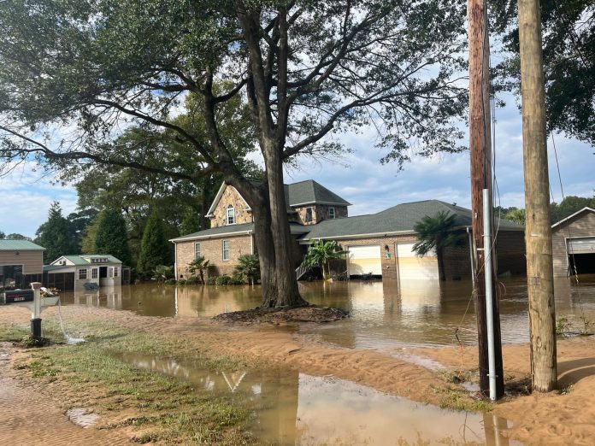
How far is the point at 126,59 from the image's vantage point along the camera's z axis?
11594mm

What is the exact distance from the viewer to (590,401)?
15.0 feet

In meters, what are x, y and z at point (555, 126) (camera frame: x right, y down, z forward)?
(8.53, -3.18, 15.16)

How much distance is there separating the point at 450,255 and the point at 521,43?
20.0 metres

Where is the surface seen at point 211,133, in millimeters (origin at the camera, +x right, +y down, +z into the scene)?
(-2928, -3044, 15609)

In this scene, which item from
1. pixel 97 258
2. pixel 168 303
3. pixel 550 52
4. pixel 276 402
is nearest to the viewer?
pixel 276 402

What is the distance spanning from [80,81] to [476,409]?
11.8m

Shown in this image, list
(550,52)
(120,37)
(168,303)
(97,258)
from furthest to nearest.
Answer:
(97,258) → (168,303) → (550,52) → (120,37)

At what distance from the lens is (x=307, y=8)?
1313cm

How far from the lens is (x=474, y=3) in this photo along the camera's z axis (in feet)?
18.4

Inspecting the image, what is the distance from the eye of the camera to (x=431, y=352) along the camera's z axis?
7891mm

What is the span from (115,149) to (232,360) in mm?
10566

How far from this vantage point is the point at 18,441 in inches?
175

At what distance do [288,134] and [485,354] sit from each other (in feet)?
45.3

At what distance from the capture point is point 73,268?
1324 inches

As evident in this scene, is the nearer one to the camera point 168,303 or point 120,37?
point 120,37

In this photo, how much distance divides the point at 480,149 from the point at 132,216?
48638 mm

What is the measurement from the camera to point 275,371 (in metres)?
7.32

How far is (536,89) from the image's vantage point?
5293 millimetres

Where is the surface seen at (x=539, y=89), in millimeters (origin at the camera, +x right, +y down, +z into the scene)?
(2794, -1543, 5281)

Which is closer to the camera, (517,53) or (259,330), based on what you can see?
(259,330)

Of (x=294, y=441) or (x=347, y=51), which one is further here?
(x=347, y=51)

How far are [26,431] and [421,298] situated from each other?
14443mm
